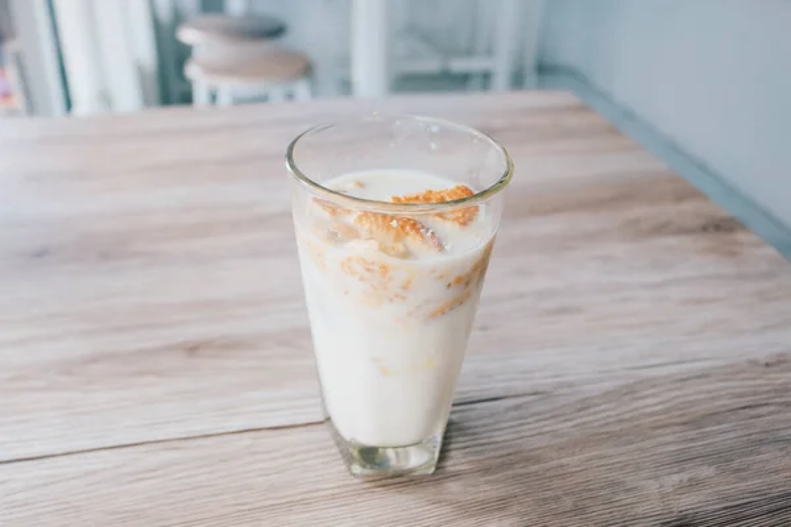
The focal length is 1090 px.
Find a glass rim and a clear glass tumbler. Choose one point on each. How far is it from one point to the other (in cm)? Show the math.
Glass rim: at (389, 204), depth: about 41.6 cm
Clear glass tumbler: at (392, 276), depth: about 42.6 cm
Gap across the image: about 2.7 cm
Depth gap = 42.6 - 41.6 = 1.0 cm
Straight-line distance = sqrt(gap across the image^2 + depth gap^2) = sqrt(2.7^2 + 1.0^2) = 2.9 cm
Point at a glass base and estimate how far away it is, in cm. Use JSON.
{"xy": [388, 457], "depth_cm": 48.4}
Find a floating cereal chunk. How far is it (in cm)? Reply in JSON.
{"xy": [397, 229], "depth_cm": 42.3}
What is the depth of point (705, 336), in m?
0.579
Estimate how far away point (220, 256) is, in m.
0.634
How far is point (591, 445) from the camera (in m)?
0.503
